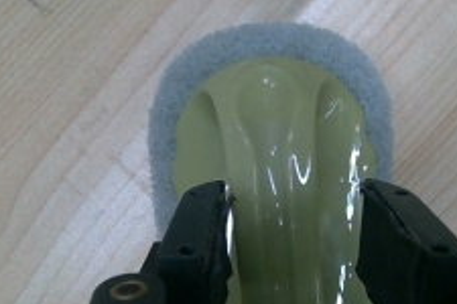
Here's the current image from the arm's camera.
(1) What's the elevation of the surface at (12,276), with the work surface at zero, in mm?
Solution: 0
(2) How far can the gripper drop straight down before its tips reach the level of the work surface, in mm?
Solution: 48
